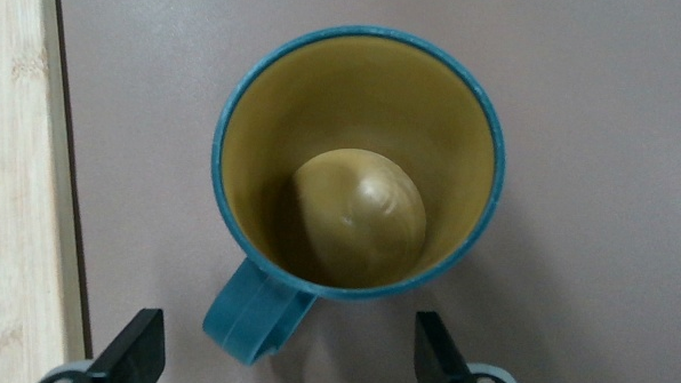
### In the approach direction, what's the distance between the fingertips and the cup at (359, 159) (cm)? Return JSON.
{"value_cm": 6.4}

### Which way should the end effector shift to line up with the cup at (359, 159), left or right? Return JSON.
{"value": "right"}

